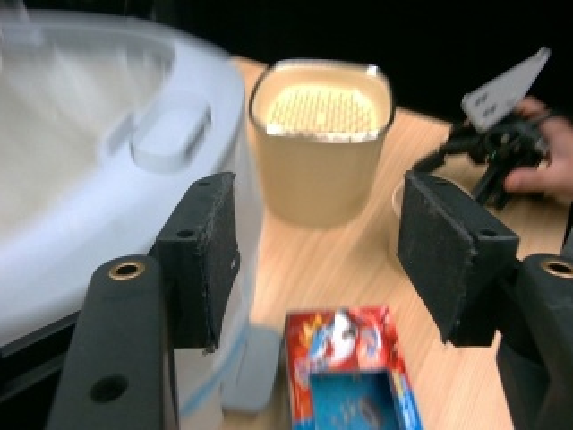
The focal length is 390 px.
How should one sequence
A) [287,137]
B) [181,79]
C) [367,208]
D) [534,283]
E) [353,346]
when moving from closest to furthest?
1. [534,283]
2. [181,79]
3. [353,346]
4. [287,137]
5. [367,208]

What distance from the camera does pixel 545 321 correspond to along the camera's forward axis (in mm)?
60

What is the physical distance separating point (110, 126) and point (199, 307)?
215mm

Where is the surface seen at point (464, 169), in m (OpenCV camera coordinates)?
(0.237, -0.061, 0.511)

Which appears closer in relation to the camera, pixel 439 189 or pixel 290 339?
pixel 439 189

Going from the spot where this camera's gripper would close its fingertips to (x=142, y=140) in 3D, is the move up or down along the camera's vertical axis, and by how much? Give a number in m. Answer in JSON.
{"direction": "up", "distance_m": 0.029}

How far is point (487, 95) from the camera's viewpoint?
388 mm

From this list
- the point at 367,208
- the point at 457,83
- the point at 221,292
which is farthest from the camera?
the point at 457,83

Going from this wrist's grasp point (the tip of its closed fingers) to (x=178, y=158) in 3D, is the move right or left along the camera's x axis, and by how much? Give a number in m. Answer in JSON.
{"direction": "left", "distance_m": 0.050}

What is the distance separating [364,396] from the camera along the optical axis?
31.6 cm

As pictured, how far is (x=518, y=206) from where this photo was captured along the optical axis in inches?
18.28

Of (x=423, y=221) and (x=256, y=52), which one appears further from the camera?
(x=256, y=52)

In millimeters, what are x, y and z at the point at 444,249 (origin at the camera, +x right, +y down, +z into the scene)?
(34, 8, 84)

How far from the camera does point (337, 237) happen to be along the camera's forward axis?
0.435m

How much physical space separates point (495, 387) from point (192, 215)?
342 millimetres

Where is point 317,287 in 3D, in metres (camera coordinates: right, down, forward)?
(0.032, 0.073, 0.391)

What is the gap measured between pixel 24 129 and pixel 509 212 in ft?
1.602

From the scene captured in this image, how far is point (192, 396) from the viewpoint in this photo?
0.615 feet

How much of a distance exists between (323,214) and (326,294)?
0.296ft

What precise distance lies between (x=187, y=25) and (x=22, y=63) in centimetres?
155.1

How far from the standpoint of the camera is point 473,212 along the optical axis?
3.29 inches

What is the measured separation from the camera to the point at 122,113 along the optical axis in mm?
248

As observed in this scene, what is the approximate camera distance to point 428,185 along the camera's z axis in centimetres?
9.8

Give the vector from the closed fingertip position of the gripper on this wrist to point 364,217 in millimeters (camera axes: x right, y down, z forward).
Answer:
(80, 1, 345)

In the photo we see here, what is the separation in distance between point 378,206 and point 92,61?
0.339 m

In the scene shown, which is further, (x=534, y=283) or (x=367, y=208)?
(x=367, y=208)

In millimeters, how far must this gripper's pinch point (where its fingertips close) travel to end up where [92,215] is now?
72
